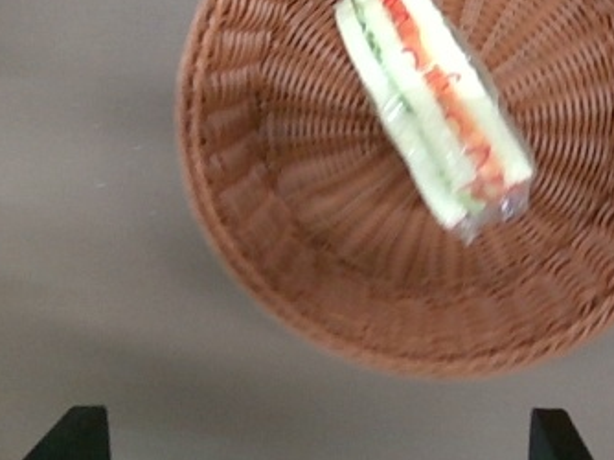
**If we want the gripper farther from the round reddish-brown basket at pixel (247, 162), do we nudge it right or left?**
right

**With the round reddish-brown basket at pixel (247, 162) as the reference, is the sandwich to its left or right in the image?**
right

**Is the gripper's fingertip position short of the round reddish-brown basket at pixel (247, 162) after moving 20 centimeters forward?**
yes

